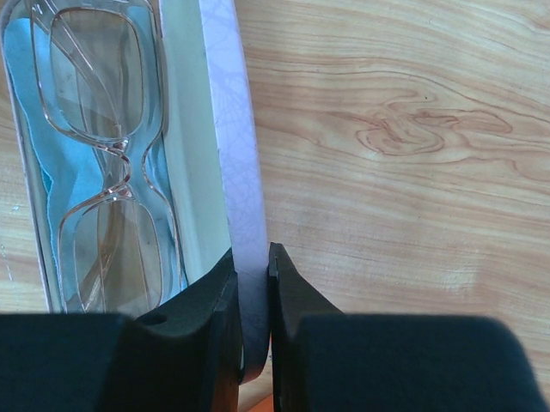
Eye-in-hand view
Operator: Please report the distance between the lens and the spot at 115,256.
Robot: 16.7 centimeters.
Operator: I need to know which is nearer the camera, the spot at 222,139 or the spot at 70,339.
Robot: The spot at 70,339.
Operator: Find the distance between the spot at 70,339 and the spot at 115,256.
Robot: 14.6 centimeters.
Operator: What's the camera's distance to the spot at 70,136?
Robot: 15.3 centimeters.
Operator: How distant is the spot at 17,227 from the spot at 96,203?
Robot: 4.7 centimeters.
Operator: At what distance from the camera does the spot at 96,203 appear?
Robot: 16.1 centimeters.
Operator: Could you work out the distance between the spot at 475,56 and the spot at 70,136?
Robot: 19.5 centimeters.
